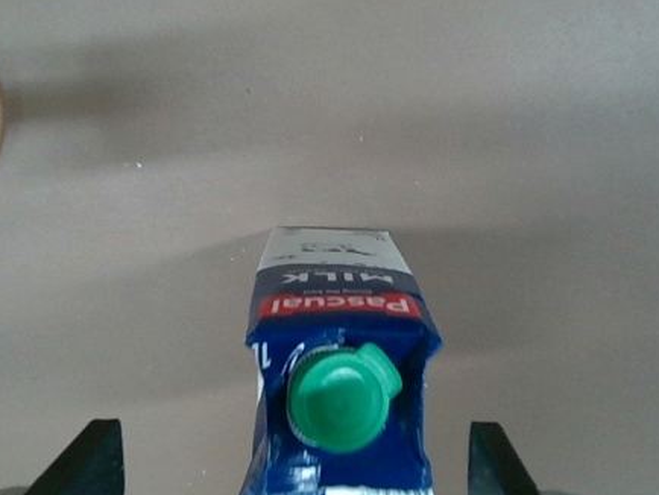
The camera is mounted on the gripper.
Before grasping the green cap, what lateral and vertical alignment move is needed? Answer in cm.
right: 1.2 cm, up: 1.6 cm
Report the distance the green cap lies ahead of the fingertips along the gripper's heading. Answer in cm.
1.0 cm
